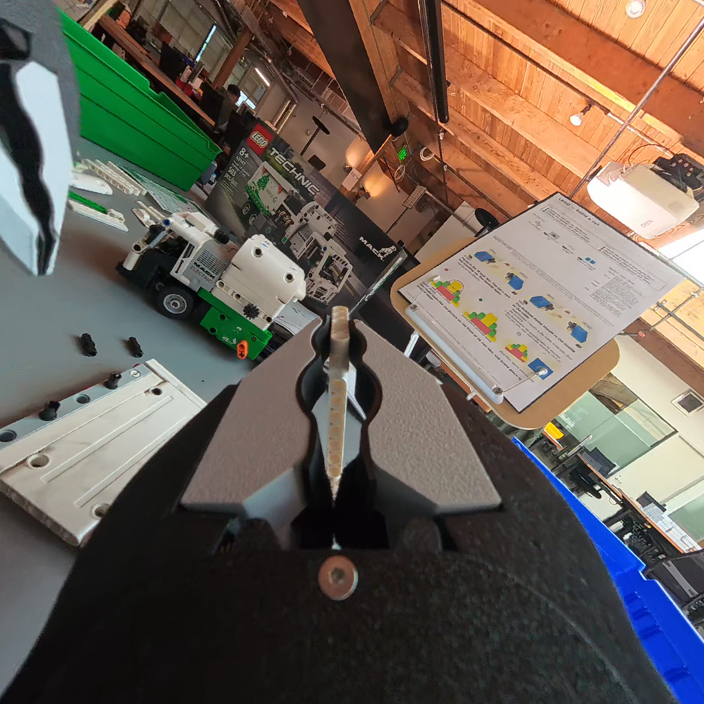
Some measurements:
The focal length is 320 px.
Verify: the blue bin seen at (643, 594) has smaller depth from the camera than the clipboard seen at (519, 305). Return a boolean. True
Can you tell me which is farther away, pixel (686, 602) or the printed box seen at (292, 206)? Pixel (686, 602).
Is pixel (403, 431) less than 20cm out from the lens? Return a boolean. True
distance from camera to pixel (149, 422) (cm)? 16.9cm.
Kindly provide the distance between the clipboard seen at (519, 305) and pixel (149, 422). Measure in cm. 57.7cm.
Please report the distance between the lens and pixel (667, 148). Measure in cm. 301.9cm.
